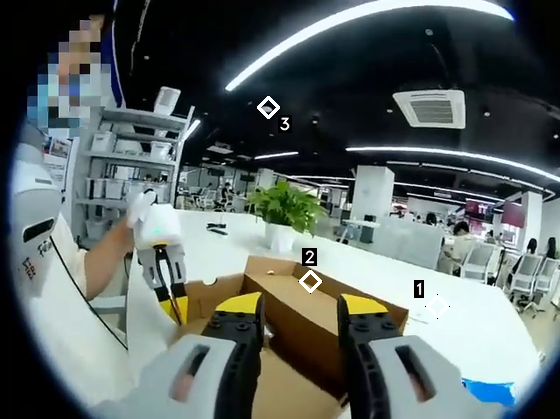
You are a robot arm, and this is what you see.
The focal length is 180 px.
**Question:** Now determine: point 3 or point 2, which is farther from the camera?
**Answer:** Point 3.

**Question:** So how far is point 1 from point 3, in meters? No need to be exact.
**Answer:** 3.7 m.

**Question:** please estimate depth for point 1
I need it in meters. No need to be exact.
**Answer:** 0.4 m.

